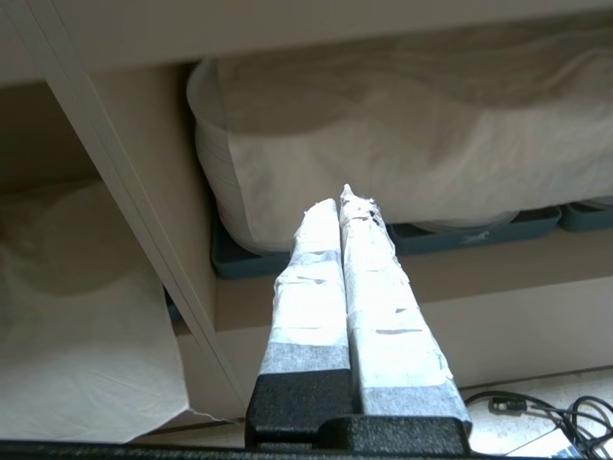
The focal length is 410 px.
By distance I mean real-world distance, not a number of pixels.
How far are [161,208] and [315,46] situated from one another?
273 millimetres

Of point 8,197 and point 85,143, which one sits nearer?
point 85,143

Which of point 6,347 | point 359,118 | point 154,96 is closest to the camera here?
point 154,96

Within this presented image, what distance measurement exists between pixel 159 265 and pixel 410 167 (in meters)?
0.30

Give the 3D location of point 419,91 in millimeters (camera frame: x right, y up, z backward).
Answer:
(132, 161, -477)

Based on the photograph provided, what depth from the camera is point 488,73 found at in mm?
480

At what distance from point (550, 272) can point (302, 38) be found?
0.50 metres

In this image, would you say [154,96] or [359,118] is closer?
[154,96]

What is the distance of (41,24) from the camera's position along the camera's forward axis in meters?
0.25

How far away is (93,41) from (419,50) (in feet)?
1.24

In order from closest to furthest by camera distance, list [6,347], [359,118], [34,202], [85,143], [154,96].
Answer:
[85,143] < [154,96] < [359,118] < [6,347] < [34,202]

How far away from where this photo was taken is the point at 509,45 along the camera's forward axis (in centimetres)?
49.6

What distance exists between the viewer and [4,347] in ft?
1.74

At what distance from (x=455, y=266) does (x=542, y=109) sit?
0.24 m

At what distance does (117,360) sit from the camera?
545mm

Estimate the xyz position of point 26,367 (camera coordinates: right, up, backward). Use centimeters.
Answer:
(-37.1, -18.2, -53.6)

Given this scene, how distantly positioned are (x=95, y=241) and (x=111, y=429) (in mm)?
260

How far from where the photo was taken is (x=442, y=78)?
48.1 cm

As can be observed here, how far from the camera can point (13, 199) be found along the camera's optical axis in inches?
26.04

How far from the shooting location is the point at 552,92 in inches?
18.23

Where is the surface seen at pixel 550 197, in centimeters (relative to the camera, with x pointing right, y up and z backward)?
(33.1, 4.4, -55.0)

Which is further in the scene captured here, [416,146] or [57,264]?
[57,264]

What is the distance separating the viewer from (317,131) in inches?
17.93
